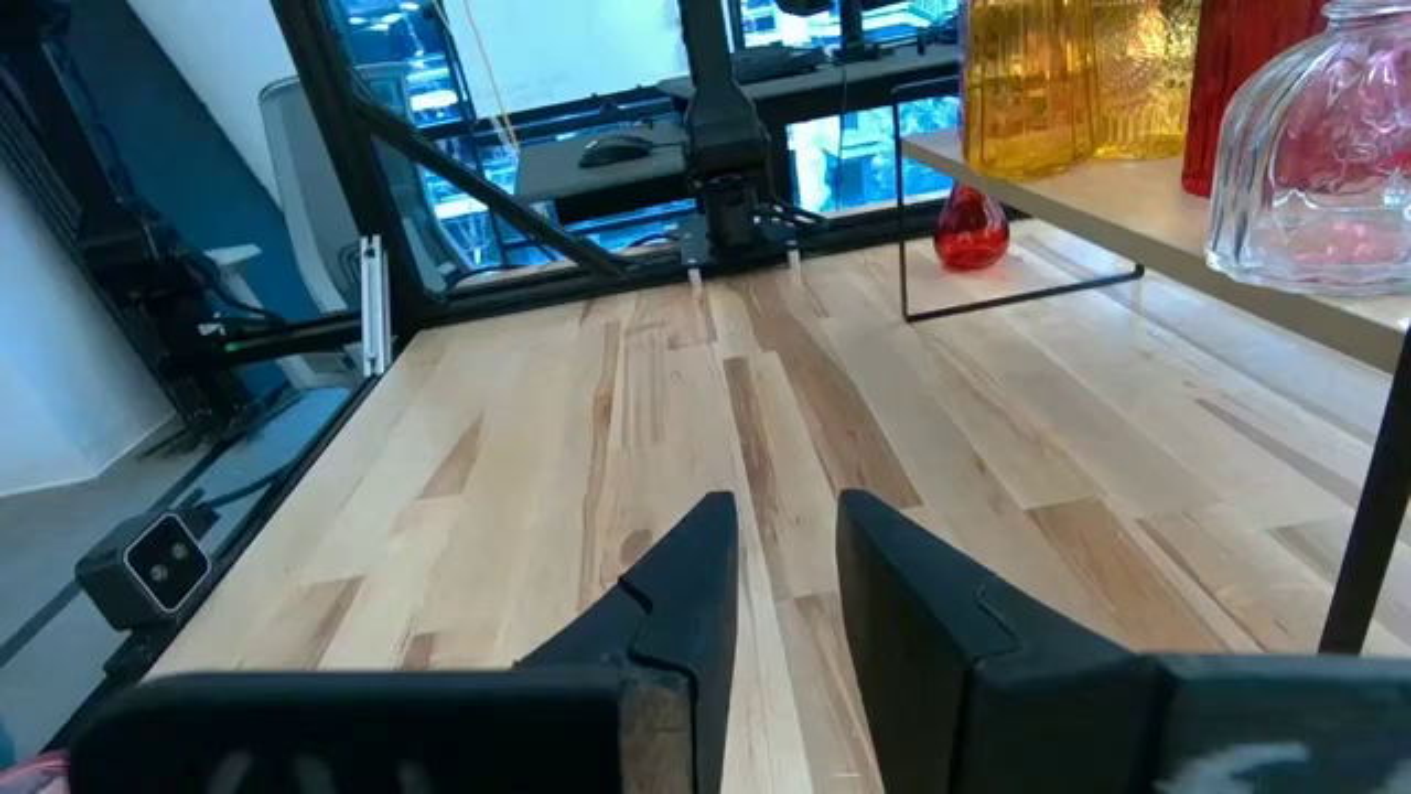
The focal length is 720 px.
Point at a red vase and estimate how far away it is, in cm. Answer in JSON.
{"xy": [973, 223], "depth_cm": 66.0}
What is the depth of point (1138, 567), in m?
0.32
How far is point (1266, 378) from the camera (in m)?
0.43
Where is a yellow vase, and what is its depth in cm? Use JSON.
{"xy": [1030, 80], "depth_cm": 34.3}
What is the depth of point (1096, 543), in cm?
33.3
